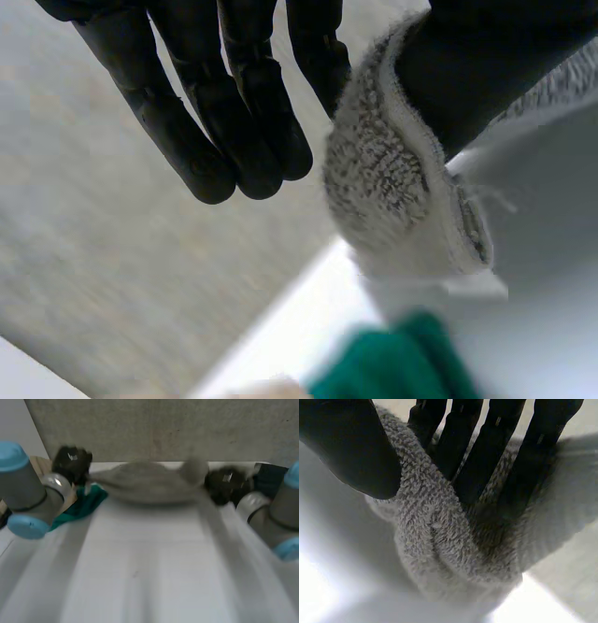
Input: Seen from the camera, which is farther off, the point at column 385, row 399 or the point at column 575, row 557?
Output: The point at column 385, row 399
Input: What is the direct line distance between the point at column 575, row 600 and the point at column 561, row 580? Roughly is fine.
Output: 2 inches
Input: The point at column 575, row 557 from the point at column 385, row 399, distance? Roughly is fine.
Output: 27 inches
Input: How much distance separates the camera from the point at column 575, row 600? Roughly is fine.
Output: 21 inches
Input: For this image, determine the depth of the point at column 561, row 580. Roughly is fine.
Output: 22 inches
Input: Please report the distance between the lens and the point at column 547, row 575. Roughly is fine.
Output: 22 inches
